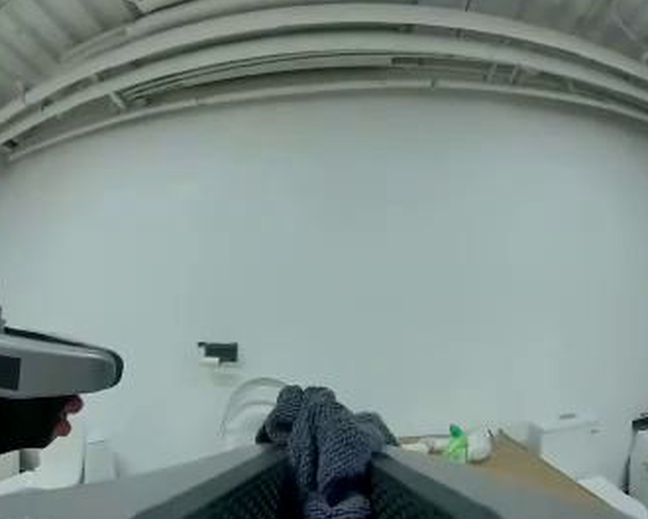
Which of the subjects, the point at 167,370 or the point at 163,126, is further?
the point at 163,126

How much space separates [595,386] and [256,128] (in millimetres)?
2311

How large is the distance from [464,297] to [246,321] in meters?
1.04

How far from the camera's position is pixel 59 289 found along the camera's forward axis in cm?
147.1

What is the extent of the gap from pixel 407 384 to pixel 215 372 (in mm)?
910

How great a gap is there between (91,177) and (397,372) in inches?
84.17

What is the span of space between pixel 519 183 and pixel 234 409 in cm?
174.9

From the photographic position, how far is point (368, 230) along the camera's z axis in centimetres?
141.3

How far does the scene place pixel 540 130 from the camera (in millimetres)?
1485

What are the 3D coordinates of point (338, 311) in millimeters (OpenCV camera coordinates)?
(68, 237, 1338)

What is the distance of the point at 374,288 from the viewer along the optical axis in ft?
4.43

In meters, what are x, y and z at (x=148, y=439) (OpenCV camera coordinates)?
(-0.926, 0.912, 1.244)

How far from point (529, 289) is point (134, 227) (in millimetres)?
2108

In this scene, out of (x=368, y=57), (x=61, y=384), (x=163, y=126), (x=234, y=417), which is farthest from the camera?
(x=163, y=126)

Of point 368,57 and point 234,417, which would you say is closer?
point 234,417

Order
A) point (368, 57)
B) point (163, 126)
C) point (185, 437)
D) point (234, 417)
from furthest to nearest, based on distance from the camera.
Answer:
point (163, 126), point (368, 57), point (185, 437), point (234, 417)

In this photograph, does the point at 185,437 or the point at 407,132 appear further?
the point at 407,132

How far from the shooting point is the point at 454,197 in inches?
56.10

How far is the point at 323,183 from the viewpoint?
1483mm

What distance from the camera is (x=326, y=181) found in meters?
1.49

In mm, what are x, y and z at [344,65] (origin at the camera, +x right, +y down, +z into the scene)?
(112, -1082, 1537)

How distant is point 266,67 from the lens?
1.53 metres

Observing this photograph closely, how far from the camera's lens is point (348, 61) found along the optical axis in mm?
1507
